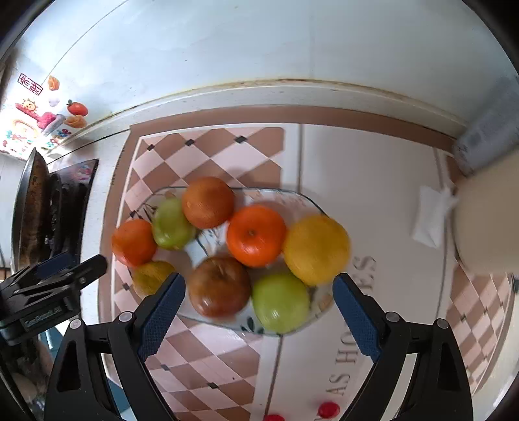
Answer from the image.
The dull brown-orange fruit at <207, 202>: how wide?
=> 5.3cm.
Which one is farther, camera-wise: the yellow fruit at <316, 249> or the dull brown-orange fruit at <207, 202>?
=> The dull brown-orange fruit.
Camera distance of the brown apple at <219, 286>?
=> 17.2cm.
